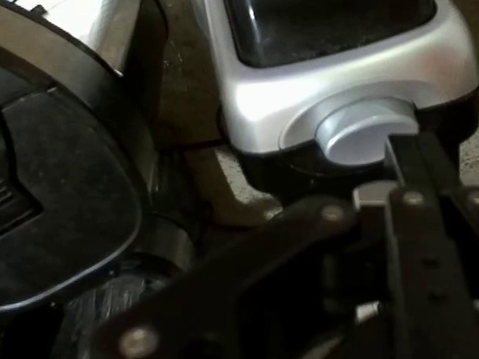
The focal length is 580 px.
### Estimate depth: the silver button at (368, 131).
about 21.9 centimetres

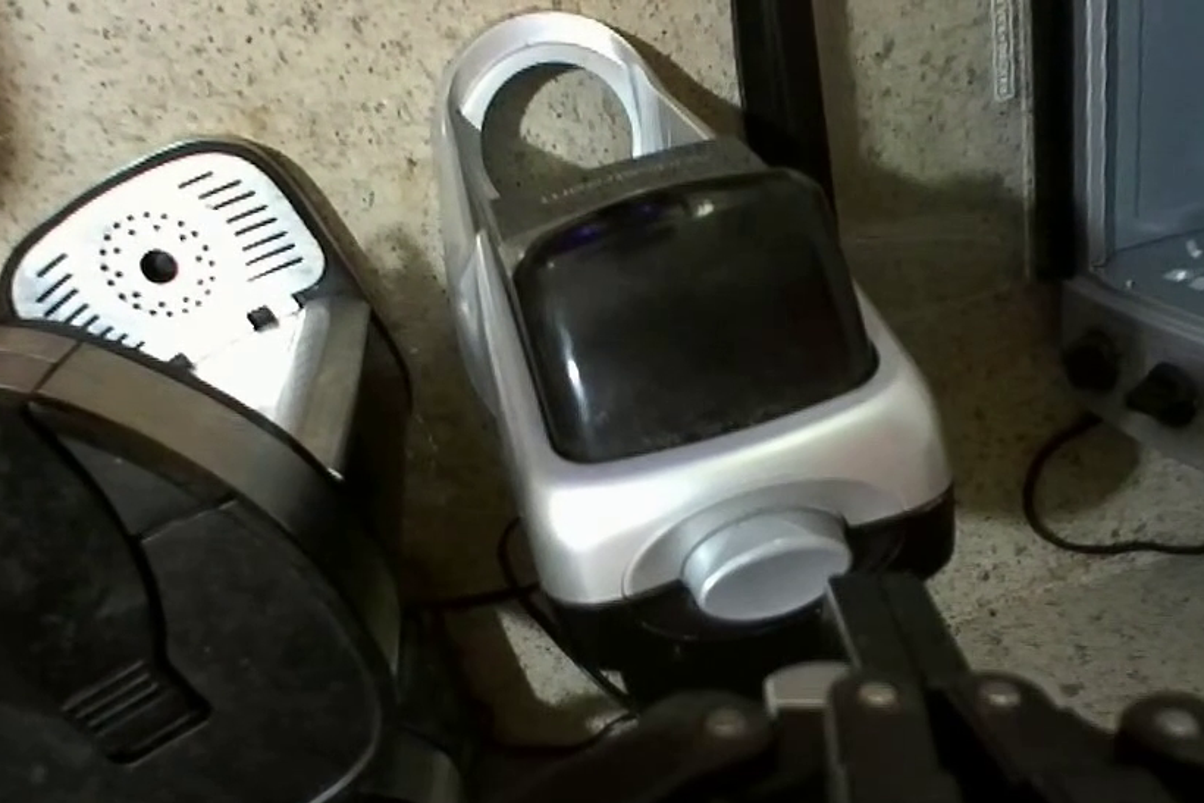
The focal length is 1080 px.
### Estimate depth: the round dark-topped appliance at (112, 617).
about 33.7 centimetres

